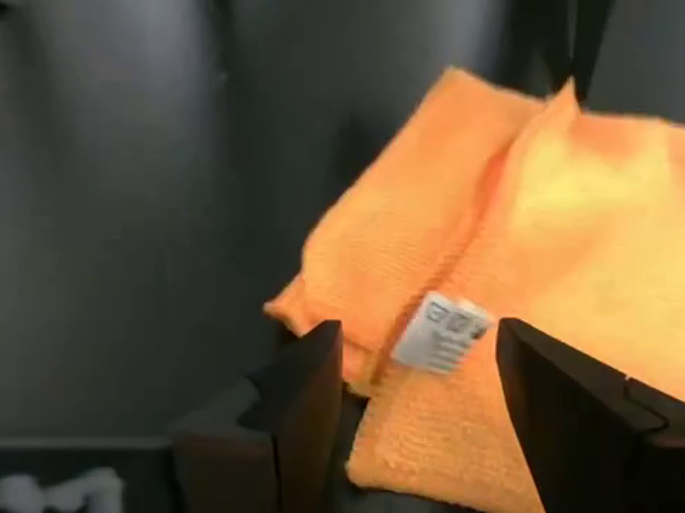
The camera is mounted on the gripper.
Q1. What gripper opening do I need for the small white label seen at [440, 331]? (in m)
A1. 0.019 m.

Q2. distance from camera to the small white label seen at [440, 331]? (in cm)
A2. 12.6 cm.

